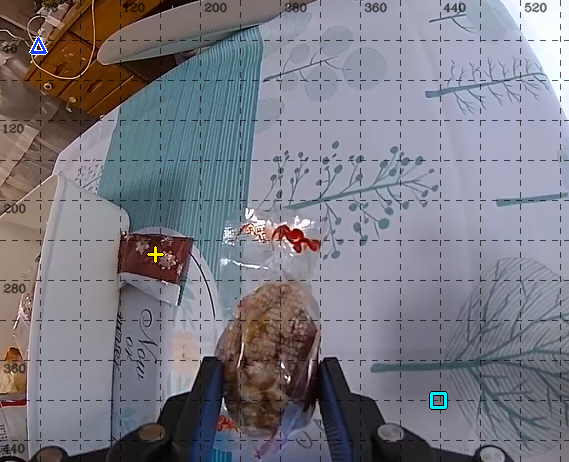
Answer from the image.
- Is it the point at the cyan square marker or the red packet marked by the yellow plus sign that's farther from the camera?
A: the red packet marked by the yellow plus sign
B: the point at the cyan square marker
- A
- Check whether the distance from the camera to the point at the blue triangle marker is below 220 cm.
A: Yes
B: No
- A
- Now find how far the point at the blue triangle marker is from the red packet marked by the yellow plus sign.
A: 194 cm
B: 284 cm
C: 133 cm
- C
